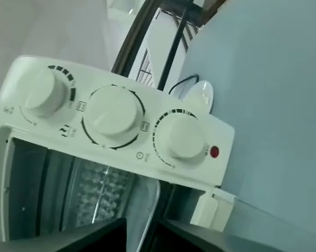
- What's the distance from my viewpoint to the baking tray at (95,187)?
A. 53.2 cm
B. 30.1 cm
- B
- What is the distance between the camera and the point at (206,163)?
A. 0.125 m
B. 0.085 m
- A
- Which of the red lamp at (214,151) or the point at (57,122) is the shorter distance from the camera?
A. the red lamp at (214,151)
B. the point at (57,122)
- B
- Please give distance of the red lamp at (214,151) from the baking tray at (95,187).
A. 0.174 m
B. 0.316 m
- B
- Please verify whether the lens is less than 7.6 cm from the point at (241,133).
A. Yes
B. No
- B
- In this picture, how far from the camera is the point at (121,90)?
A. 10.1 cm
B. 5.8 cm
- A
